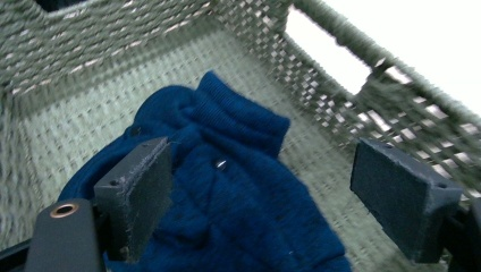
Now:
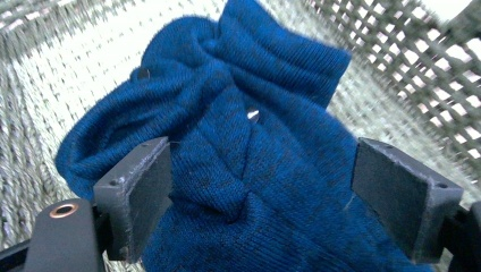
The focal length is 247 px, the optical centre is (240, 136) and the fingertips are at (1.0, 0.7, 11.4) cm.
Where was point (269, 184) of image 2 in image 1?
[226, 217]
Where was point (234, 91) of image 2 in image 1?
[204, 146]
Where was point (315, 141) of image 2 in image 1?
[267, 184]
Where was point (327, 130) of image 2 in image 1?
[275, 176]
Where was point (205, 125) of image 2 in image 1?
[180, 173]
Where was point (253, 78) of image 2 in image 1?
[219, 137]
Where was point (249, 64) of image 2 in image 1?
[216, 125]
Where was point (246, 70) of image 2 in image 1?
[214, 131]
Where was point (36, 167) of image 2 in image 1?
[37, 210]
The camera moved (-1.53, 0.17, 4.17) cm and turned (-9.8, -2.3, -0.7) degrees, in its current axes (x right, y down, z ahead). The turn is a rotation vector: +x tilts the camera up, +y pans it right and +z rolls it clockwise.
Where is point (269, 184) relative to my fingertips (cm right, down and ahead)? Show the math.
In image 1: (226, 217)
Lens distortion: small
Corrected for the turn = (226, 217) rotated by (9.8, 2.3, 0.7) degrees = (236, 172)
Disparity in x = 236 − 269 = -33 px
Pixels from centre = 236 − 240 = -4 px
Depth = (focal length × move right − pixels from centre × move ahead) ÷ disparity = (247 × (-1.53) − (-4) × 4.17) ÷ (-33) = (-377.91 − (-16.68)) ÷ (-33) = -361.23 ÷ (-33) = 10.9 cm
Right of the camera = (x − centre x) × depth ÷ focal length = (269 − 240) × 10.9 ÷ 247 = 1.3 cm
Down from the camera = (y − centre y) × depth ÷ focal length = (184 − 136) × 10.9 ÷ 247 = 2.1 cm
Offset = (right, down, depth) − fingertips = (1.3, 2.1, 10.9) − (1.0, 0.7, 11.4) = (0.3, 1.4, -0.5) cm
Between the fingers? maybe
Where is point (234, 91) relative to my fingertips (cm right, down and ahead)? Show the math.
In image 1: (204, 146)
Lens distortion: small
Corrected for the turn = (204, 146) rotated by (9.8, 2.3, 0.7) degrees = (214, 103)
Disparity in x = 214 − 234 = -20 px
Pixels from centre = 214 − 240 = -26 px
Depth = (focal length × move right − pixels from centre × move ahead) ÷ disparity = (247 × (-1.53) − (-26) × 4.17) ÷ (-20) = (-377.91 − (-108.42)) ÷ (-20) = -269.49 ÷ (-20) = 13.5 cm
Right of the camera = (x − centre x) × depth ÷ focal length = (234 − 240) × 13.5 ÷ 247 = -0.3 cm
Down from the camera = (y − centre y) × depth ÷ focal length = (91 − 136) × 13.5 ÷ 247 = -2.5 cm
Offset = (right, down, depth) − fingertips = (-0.3, -2.5, 13.5) − (1.0, 0.7, 11.4) = (-1.3, -3.2, 2.1) cm
Between the fingers? no
